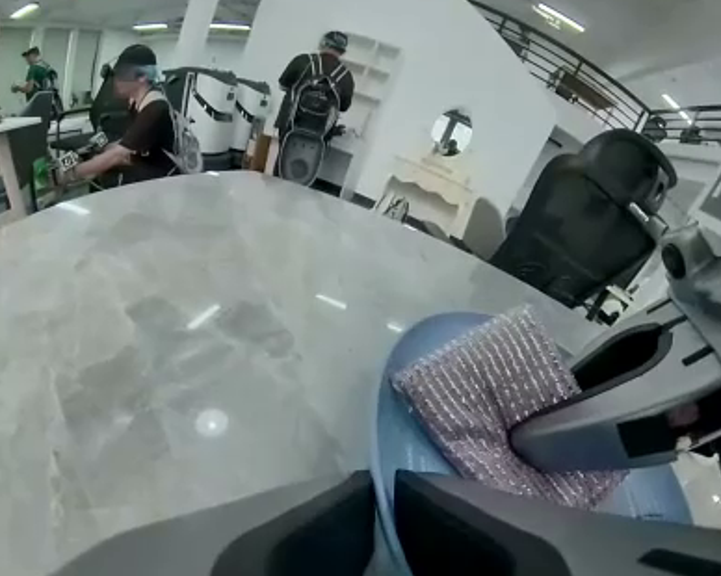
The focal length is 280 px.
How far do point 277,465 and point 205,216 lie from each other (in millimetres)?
272

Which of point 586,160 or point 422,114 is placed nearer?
point 586,160

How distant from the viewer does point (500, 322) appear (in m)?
0.142

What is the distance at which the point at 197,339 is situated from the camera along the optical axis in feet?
0.488

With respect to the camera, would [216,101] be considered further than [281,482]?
Yes

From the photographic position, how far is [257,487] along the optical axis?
0.303 feet

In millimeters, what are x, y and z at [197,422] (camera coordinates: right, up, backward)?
(-74, -58, -108)

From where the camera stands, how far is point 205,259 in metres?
0.219

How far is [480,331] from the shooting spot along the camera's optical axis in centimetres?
14.5

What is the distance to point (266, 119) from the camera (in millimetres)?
3149

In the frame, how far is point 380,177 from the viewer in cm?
333.8

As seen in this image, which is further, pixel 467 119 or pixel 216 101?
pixel 467 119

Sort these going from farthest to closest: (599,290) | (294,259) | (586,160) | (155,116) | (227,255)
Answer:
(155,116)
(599,290)
(586,160)
(294,259)
(227,255)

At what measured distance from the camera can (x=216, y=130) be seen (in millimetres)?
2662

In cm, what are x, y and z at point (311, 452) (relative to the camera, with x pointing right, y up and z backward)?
(-2.4, -7.4, -11.3)

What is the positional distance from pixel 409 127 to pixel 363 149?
1.942 ft

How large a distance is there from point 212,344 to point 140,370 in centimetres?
4.1

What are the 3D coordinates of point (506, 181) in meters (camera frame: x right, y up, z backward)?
(1.723, 1.343, -3.108)

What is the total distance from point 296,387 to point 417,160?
350.0 cm

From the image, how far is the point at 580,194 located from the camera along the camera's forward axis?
565 millimetres

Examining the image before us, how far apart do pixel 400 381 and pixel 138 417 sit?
129 millimetres

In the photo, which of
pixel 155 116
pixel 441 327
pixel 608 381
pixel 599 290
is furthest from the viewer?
pixel 155 116

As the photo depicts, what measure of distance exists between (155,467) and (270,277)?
0.526ft
